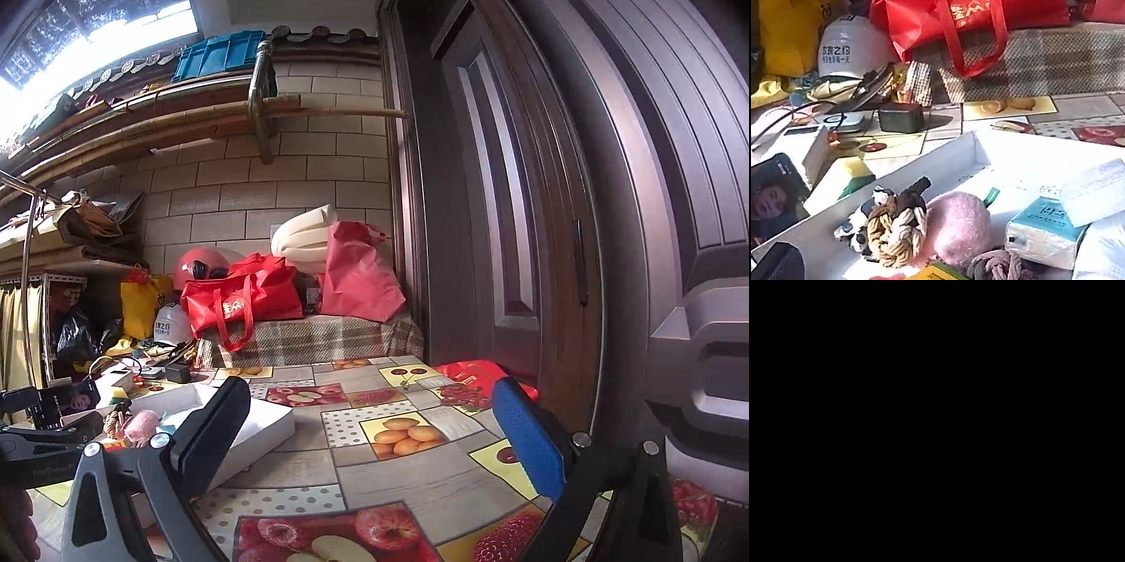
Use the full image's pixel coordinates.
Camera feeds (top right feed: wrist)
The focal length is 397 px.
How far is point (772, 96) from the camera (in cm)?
89.0
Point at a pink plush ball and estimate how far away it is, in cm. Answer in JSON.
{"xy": [963, 229], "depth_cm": 26.0}
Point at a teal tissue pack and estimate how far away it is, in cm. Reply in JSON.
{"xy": [1046, 236], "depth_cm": 25.2}
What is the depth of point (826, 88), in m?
0.906
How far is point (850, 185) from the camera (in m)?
0.327
